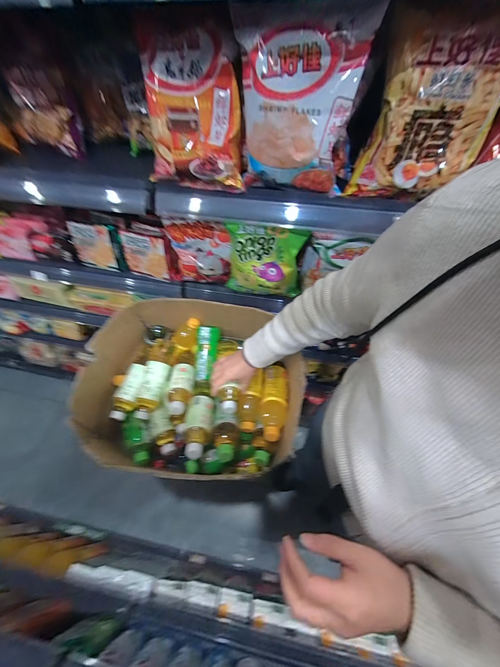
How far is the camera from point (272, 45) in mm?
300

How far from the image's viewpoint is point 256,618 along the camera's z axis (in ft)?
2.322

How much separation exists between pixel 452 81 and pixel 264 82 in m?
0.227

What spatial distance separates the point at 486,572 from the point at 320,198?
0.485 m

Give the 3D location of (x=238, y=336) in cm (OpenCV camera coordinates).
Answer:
(-3.5, 0.8, 78.5)

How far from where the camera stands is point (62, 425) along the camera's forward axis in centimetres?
130.6

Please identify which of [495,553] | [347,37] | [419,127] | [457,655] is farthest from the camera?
[419,127]

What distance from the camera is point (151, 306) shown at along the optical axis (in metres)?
0.690

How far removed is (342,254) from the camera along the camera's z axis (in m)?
0.501

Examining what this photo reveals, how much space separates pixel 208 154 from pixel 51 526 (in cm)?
137.4

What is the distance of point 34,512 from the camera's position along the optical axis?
3.457 feet

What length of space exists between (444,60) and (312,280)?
35.6 centimetres

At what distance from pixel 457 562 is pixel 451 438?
0.133 metres

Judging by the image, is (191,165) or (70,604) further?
(70,604)

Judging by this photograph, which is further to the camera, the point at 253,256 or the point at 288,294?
the point at 288,294

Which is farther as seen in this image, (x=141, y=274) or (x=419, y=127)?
(x=141, y=274)

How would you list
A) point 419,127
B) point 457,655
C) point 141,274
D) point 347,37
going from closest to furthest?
point 457,655 → point 347,37 → point 419,127 → point 141,274

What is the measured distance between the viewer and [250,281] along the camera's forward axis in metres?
0.564

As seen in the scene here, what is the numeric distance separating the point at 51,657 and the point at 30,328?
110.9 centimetres

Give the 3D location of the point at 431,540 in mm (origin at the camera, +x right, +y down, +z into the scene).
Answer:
(179, 204, 247)

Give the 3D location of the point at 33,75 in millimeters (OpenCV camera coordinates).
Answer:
(-390, -465, 450)

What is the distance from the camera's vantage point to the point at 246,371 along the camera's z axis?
578mm

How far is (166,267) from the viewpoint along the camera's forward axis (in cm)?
64.9
